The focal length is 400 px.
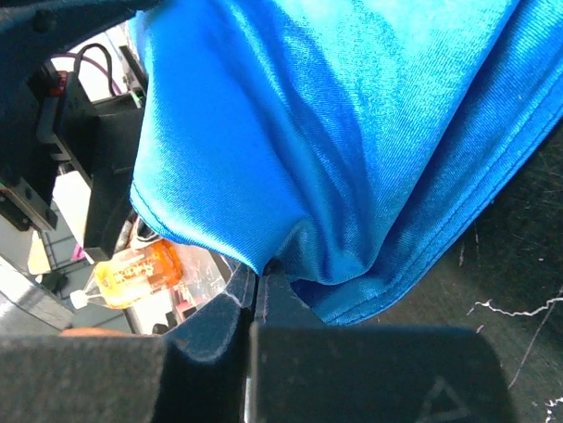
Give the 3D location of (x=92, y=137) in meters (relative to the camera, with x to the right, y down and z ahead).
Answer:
(-0.118, -0.046, 0.250)

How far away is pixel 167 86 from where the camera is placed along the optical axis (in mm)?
155

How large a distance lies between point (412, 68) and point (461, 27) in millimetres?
17

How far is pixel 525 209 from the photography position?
108mm

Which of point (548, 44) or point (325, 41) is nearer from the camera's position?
point (548, 44)

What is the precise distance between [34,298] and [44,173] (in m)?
0.086

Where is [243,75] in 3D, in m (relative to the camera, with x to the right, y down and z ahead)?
(-0.015, -0.052, 0.156)

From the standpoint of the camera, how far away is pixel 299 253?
14.3 cm

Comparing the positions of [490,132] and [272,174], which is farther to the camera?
[272,174]

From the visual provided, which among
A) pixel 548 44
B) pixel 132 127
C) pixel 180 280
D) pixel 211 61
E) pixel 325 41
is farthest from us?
pixel 180 280

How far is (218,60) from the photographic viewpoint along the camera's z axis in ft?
0.518

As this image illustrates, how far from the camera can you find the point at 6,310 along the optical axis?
5.53 inches

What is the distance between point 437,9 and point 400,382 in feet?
0.329

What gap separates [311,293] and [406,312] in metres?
0.046

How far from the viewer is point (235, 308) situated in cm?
9.3

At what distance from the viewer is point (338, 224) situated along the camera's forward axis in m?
0.147

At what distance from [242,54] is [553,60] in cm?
10.5

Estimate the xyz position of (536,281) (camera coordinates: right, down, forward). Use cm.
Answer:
(7.2, 2.0, 11.2)

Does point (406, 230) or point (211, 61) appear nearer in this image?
point (406, 230)

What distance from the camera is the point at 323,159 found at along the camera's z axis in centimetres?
14.7

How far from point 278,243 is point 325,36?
0.230ft

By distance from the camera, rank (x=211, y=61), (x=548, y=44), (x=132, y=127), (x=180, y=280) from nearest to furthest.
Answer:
(x=548, y=44), (x=211, y=61), (x=132, y=127), (x=180, y=280)

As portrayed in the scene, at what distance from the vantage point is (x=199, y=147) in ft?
0.482
